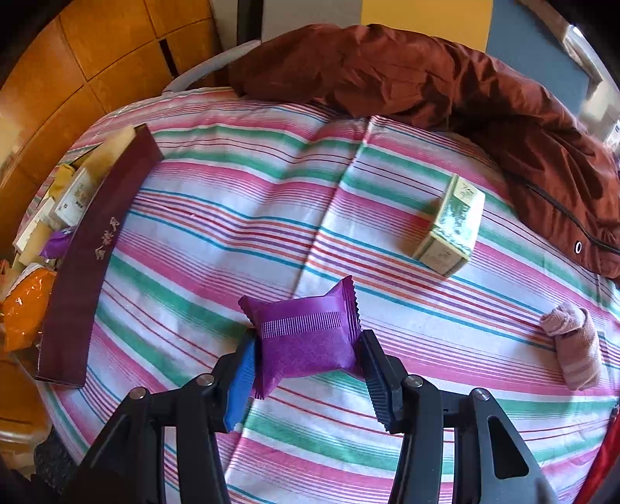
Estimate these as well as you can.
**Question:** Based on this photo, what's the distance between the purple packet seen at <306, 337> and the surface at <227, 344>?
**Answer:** approx 5.7 cm

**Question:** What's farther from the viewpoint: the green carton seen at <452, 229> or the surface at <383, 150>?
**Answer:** The surface at <383, 150>, by depth.

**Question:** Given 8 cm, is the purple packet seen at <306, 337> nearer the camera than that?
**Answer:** No.

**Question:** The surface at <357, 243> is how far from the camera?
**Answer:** 15.5 cm from the camera.

